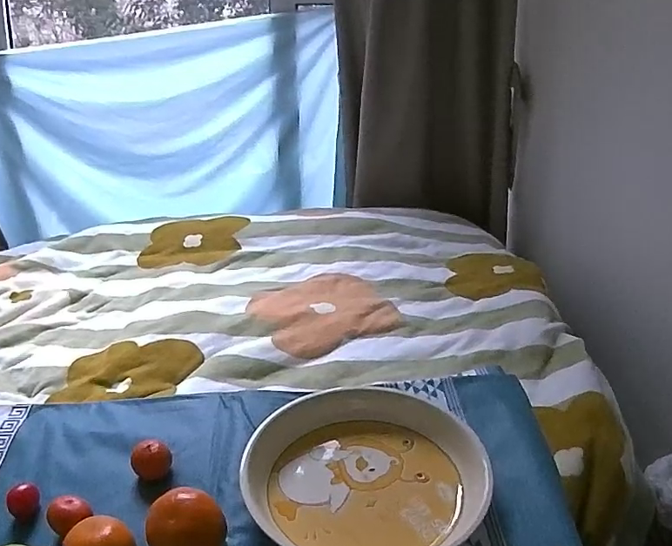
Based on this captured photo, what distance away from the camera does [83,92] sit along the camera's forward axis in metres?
1.52

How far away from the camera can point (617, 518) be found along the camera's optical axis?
0.63 m

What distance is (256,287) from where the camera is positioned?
1117 millimetres

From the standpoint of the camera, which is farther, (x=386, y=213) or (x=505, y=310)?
(x=386, y=213)

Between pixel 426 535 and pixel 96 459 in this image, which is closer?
pixel 426 535

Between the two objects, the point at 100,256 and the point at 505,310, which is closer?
the point at 505,310

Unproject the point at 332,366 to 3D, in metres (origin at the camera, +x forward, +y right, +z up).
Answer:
(0.896, -0.005, -0.158)

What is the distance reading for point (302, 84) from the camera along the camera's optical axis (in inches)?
64.31

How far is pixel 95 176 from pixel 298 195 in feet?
2.23

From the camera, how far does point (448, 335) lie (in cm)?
95.7

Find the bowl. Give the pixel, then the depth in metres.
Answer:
[365, 493], 0.404 metres

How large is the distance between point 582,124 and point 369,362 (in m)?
0.79

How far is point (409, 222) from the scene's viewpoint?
1.42m

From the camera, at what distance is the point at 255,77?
160.2cm

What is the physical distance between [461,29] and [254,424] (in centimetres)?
135.8

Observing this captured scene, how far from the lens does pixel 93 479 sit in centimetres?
41.7

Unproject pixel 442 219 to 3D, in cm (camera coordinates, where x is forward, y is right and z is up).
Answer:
(150.0, 30.0, 16.0)

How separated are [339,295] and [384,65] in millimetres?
752
